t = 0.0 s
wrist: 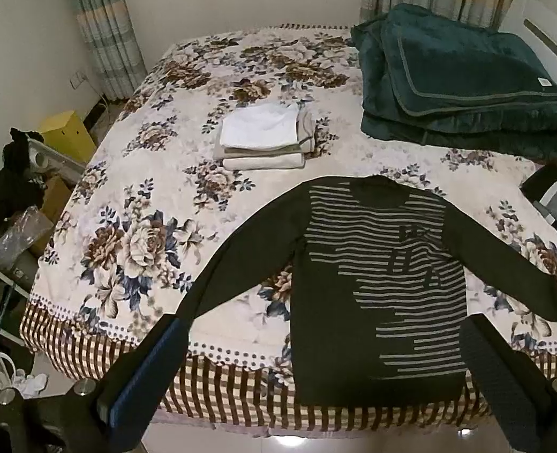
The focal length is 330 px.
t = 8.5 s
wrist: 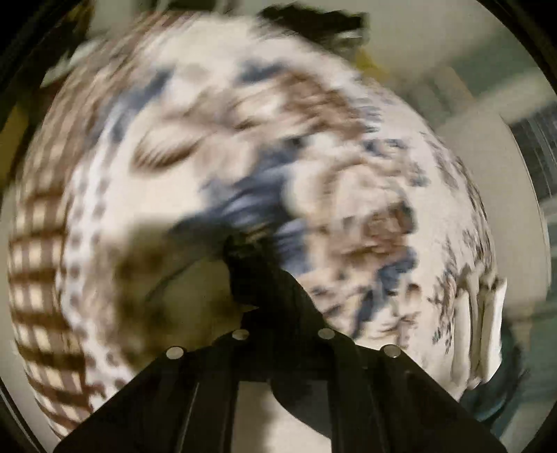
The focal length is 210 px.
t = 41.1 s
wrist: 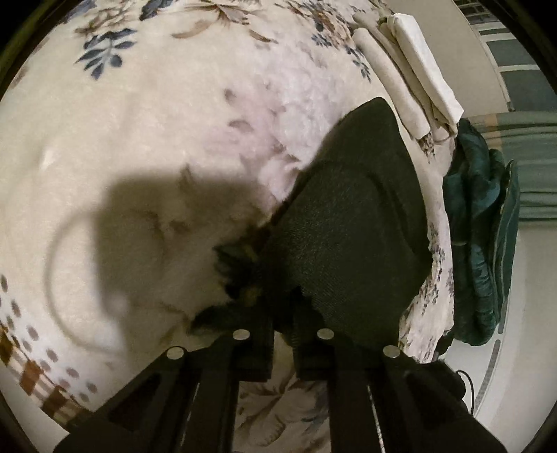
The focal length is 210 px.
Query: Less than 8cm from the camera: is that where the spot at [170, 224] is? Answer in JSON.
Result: {"value": false}
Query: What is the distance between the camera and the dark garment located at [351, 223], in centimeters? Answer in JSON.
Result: {"value_cm": 18}
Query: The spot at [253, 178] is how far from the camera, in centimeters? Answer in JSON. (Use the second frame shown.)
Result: {"value_cm": 19}
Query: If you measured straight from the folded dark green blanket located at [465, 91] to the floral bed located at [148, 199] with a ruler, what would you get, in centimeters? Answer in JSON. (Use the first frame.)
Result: {"value_cm": 100}
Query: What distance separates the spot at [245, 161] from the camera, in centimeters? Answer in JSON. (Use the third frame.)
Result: {"value_cm": 14}
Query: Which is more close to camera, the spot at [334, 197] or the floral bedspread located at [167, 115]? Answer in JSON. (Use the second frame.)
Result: {"value": "floral bedspread located at [167, 115]"}
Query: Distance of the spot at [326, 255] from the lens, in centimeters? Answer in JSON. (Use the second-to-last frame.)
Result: {"value_cm": 20}
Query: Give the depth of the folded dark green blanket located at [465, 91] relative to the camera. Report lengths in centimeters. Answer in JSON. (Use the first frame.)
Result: {"value_cm": 79}
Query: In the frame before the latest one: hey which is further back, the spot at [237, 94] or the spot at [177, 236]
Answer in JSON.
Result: {"value": "spot at [237, 94]"}
